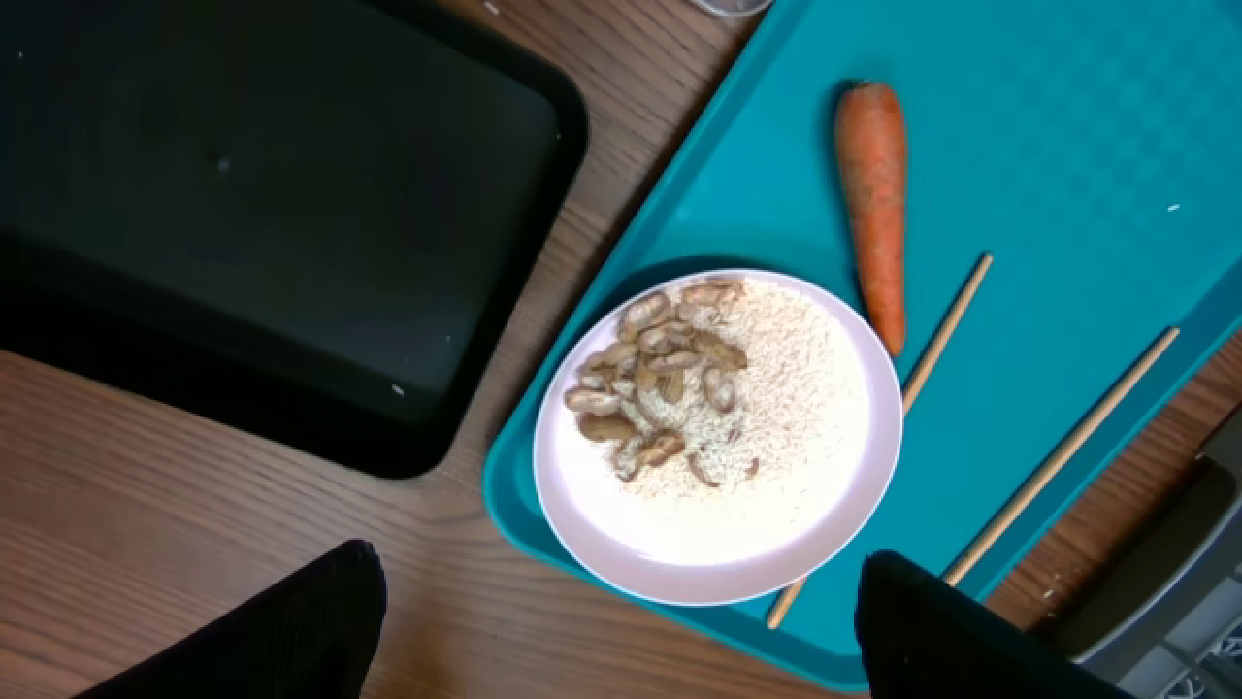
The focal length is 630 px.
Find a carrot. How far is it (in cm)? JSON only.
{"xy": [868, 125], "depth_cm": 26.3}
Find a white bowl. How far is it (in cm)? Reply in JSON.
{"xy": [662, 581], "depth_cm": 34.0}
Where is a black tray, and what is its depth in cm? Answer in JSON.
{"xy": [292, 164], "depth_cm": 26.3}
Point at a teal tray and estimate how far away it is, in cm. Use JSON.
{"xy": [1072, 98], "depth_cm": 29.2}
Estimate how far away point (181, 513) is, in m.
0.31
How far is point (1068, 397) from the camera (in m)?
0.35
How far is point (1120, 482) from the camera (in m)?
0.38
